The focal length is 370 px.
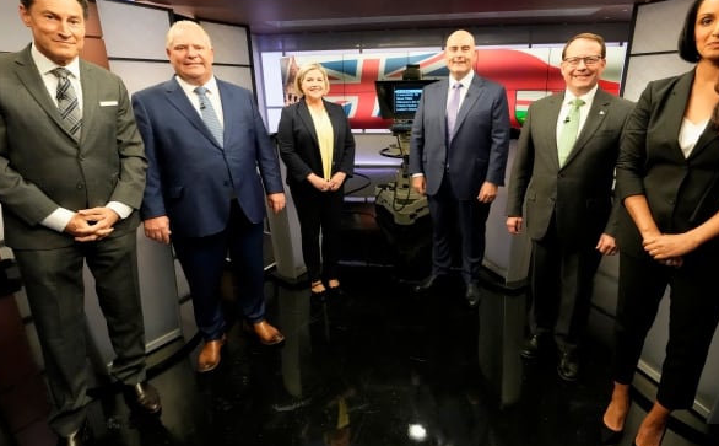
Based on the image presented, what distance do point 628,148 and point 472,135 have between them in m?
1.06

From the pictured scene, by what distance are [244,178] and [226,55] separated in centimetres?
479

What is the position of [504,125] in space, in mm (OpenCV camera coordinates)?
(924, -612, 2236)

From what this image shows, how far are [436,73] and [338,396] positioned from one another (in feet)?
20.3

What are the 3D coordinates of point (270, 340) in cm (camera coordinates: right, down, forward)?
(-52, 70, 230)

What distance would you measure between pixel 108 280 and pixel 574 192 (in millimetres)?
2139

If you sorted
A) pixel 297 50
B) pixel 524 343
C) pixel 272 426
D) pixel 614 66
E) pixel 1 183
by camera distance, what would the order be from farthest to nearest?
1. pixel 297 50
2. pixel 614 66
3. pixel 524 343
4. pixel 272 426
5. pixel 1 183

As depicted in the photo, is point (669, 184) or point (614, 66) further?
point (614, 66)

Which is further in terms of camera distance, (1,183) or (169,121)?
(169,121)

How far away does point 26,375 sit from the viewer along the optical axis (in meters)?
2.34

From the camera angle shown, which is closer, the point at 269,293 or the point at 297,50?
the point at 269,293

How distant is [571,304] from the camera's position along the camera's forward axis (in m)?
1.85

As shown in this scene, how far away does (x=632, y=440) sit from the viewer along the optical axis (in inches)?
60.1

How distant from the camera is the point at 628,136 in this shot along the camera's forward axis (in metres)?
1.28

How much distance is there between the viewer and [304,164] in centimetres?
245

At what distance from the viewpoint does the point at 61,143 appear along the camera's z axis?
4.77 ft

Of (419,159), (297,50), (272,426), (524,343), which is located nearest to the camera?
(272,426)

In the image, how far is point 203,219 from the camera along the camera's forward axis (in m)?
1.89

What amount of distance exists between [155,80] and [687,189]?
5111 mm

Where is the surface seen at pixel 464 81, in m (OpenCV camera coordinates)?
(0.68, -0.90, 2.28)

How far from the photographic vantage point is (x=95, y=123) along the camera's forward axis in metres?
1.51

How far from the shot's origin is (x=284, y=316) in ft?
8.51

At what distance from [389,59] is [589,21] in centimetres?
346
